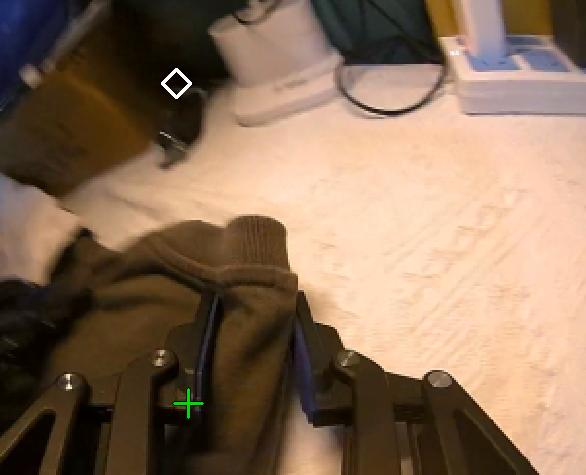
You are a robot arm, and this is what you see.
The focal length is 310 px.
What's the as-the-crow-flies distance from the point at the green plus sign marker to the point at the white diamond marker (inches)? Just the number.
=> 14.4
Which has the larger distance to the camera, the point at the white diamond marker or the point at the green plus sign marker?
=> point at the white diamond marker
